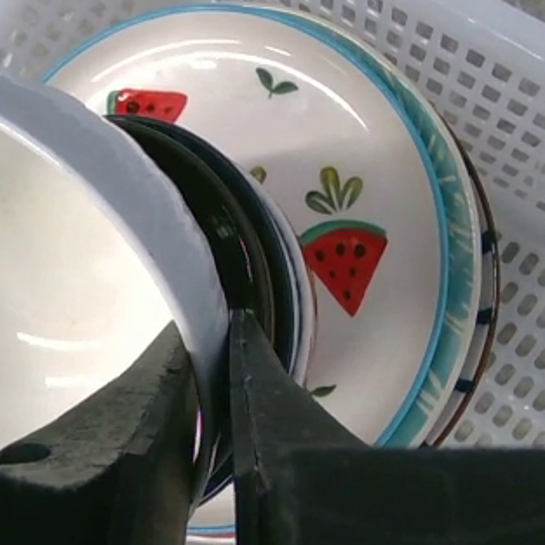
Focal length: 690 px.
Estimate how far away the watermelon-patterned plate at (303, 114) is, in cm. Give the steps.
True size ≈ 16.7 cm
Edge pixels: (158, 12), (437, 340)
Size in the image = sqrt((437 - 158)^2 + (340 - 12)^2) = 431 px
Depth = focal length * true size / size in the image = 690 * 16.7 / 431 = 26.7 cm
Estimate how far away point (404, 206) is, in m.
0.246
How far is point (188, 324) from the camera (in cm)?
12.3
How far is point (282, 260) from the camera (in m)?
0.175
